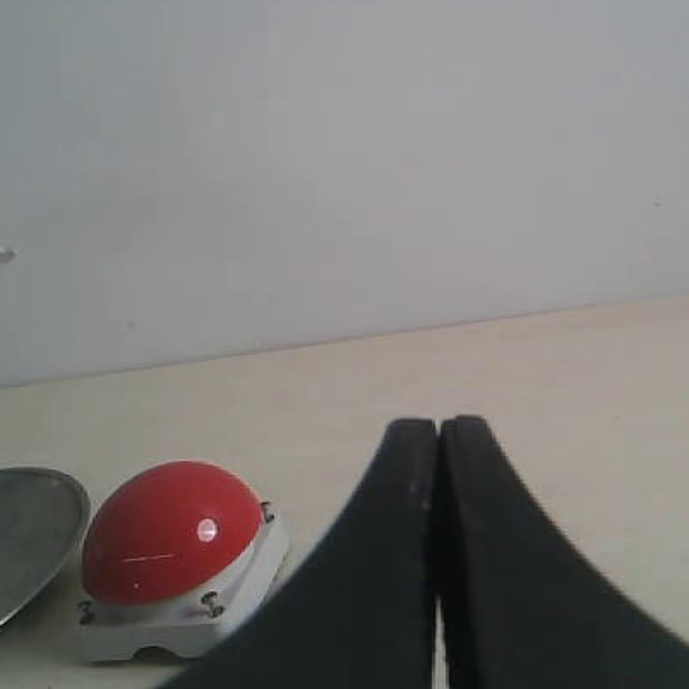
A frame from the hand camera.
Operator: Please give the horizontal and the vertical move that line up the jaws with the red button at (182, 518).
(A) left 118 mm, down 194 mm
(B) right 118 mm, up 194 mm
(C) left 118 mm, up 194 mm
(D) right 118 mm, down 194 mm
Robot: A
Operator: fingertips to the red button at (182, 518), forward component along the gripper's axis only?
(A) 240 mm
(B) 503 mm
Robot: A
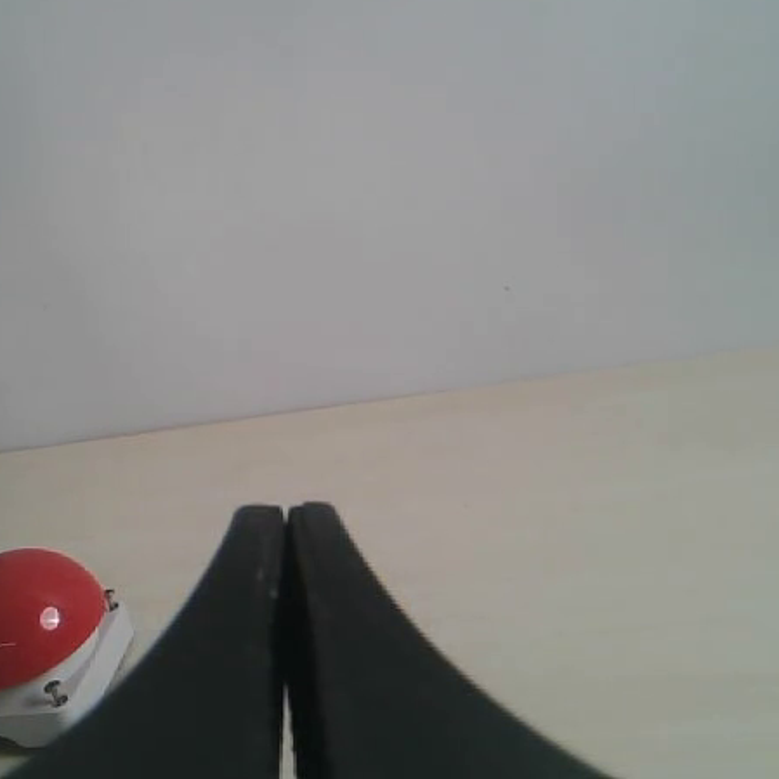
Operator: Please give the horizontal and the vertical move that line up the jaws with the red button at (19, 613).
(A) right 121 mm, up 196 mm
(B) left 121 mm, up 196 mm
(C) left 121 mm, down 196 mm
(D) right 121 mm, down 196 mm
Robot: C
Operator: fingertips to the red button at (19, 613), forward component along the gripper's axis only?
(A) 369 mm
(B) 153 mm
(C) 238 mm
Robot: C
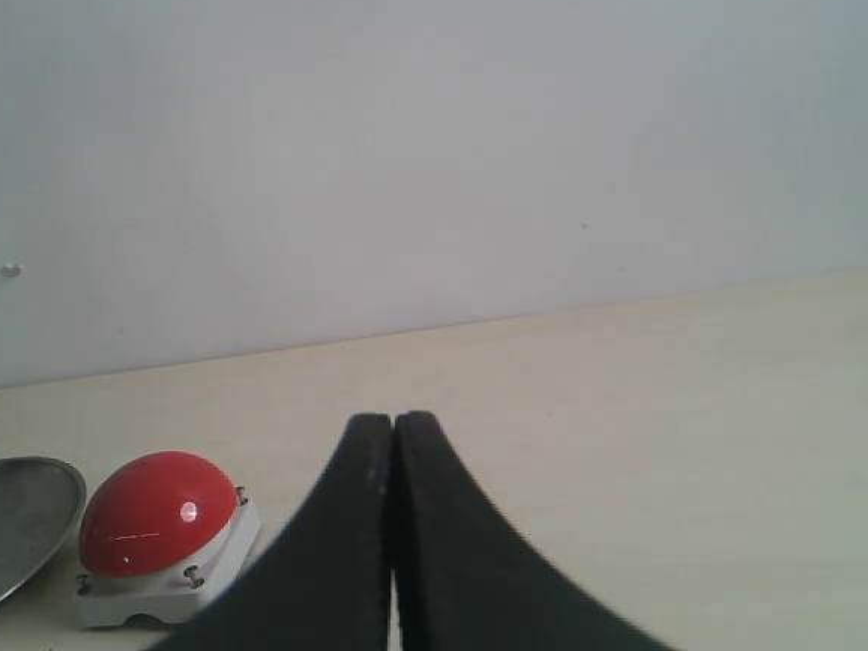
Operator: Please give the horizontal and the vertical move that line up the jaws with the red button at (168, 501).
(A) right 118 mm, down 194 mm
(B) left 118 mm, down 194 mm
(C) left 118 mm, up 194 mm
(D) right 118 mm, up 194 mm
Robot: B
Operator: fingertips to the red button at (168, 501), forward component along the gripper's axis only?
(A) 240 mm
(B) 136 mm
Robot: A
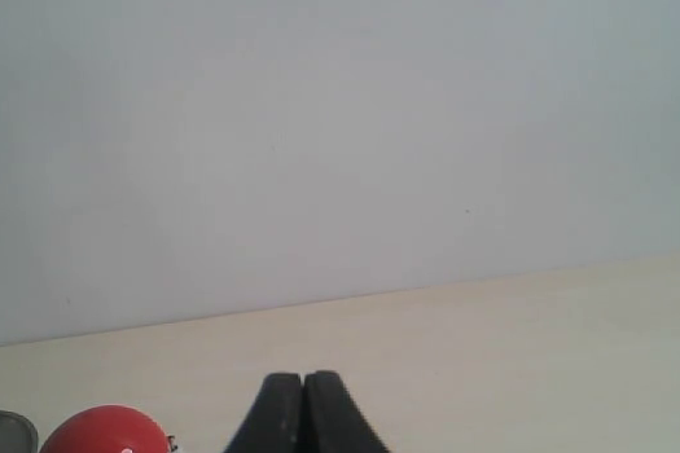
Operator: Please give the horizontal and the vertical move that line up the jaws with the red button at (109, 448).
(A) left 118 mm, down 194 mm
(B) right 118 mm, up 194 mm
(C) left 118 mm, up 194 mm
(D) right 118 mm, down 194 mm
Robot: A
Operator: fingertips to the red button at (109, 448), forward component along the gripper's axis only?
(A) 118 mm
(B) 240 mm
(C) 169 mm
Robot: B
